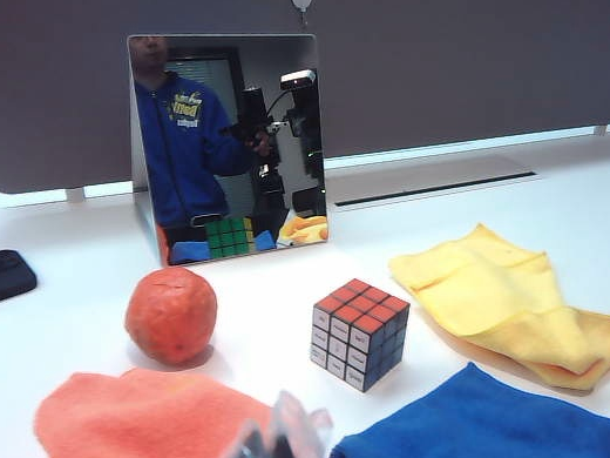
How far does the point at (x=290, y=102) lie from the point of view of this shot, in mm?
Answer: 588 mm.
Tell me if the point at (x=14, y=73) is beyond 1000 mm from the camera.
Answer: No.
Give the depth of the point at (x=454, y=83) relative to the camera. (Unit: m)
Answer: 0.885 m.
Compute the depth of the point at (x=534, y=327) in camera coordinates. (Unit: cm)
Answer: 42.2 cm.
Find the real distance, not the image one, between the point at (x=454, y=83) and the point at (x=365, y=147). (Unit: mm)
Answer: 184 mm.
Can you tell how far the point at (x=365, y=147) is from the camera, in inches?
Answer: 34.2 in.
